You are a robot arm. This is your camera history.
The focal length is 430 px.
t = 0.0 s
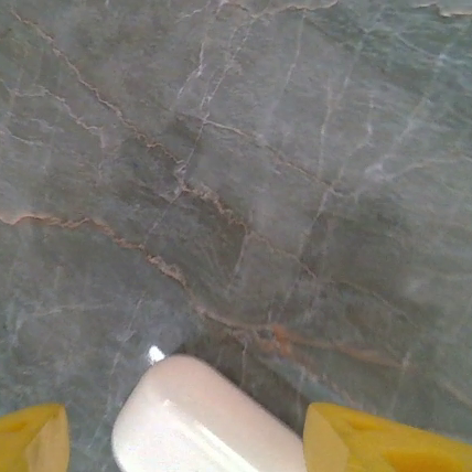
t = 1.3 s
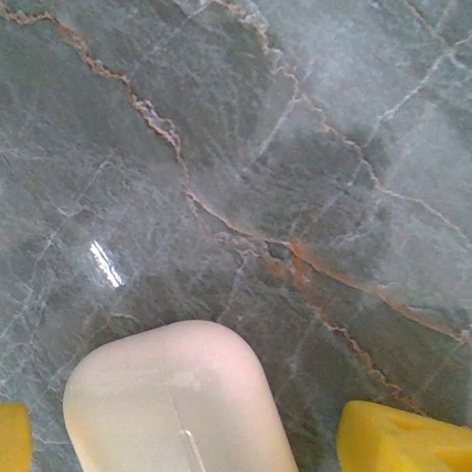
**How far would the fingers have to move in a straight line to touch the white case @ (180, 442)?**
0.4 inches

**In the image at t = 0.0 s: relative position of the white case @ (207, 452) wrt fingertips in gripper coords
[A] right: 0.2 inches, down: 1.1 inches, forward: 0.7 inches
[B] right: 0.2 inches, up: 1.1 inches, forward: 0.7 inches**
A

